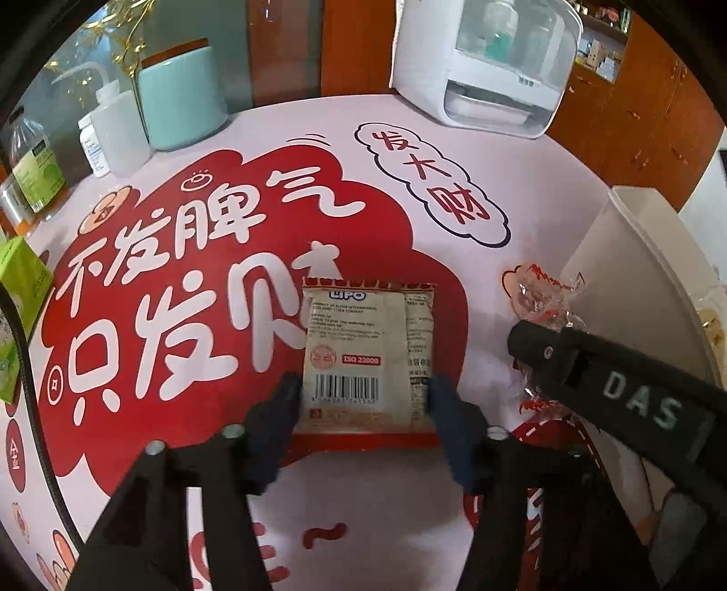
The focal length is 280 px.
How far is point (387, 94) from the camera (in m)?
0.376
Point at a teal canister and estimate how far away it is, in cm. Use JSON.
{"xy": [182, 105], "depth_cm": 20.5}
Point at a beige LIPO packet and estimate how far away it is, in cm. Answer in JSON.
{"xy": [367, 366], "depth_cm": 11.6}
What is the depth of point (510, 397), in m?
0.130
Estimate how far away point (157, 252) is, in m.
0.163
